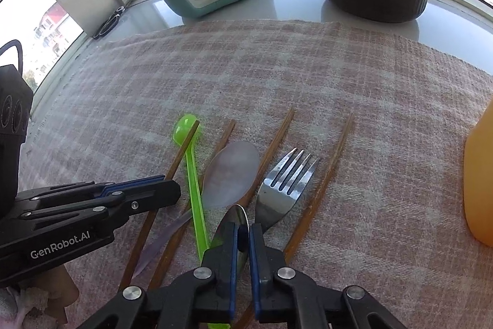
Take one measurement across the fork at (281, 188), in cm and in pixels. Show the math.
Physical span ≈ 2.4 cm
Opposite edges: (265, 177), (297, 199)
Span in pixels = √((297 - 265)² + (199 - 177)²) = 39 px
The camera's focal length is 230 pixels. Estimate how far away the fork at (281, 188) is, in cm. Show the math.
Depth = focal length · physical span / span in pixels = 230 · 2.4 / 39 = 14.2 cm
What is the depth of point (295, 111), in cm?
16.8
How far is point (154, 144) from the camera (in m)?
0.200
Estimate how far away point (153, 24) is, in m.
0.335
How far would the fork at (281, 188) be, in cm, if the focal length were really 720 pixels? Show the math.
Depth = focal length · physical span / span in pixels = 720 · 2.4 / 39 = 44.3 cm
